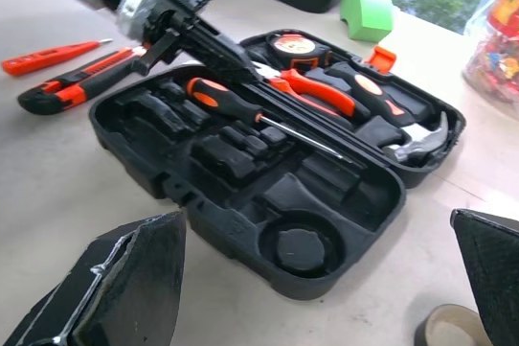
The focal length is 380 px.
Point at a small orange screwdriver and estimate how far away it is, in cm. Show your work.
Location: (53, 56)
Edges: (3, 70), (111, 40)
Apparent size = √((111 − 3)² + (70 − 40)²) = 112 px
Real size ≈ 12.0 cm
Depth = focal length × real size / apparent size = 380 × 12.0 / 112 = 40.7 cm
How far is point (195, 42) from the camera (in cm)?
30.3
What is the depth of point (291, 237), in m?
0.260
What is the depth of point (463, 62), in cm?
52.7
